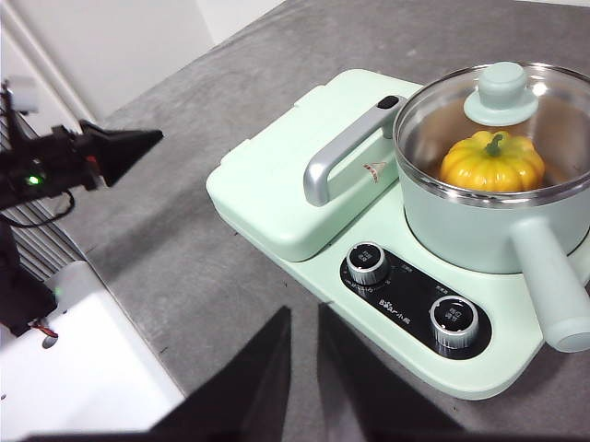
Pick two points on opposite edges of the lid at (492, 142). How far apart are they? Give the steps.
Actual size ≈ 10.0 cm
Edges: (492, 64), (492, 206)
Size in pixels = 206 - 64 = 142 px
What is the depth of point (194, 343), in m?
0.430
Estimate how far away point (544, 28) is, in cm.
63.4
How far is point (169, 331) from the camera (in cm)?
44.9
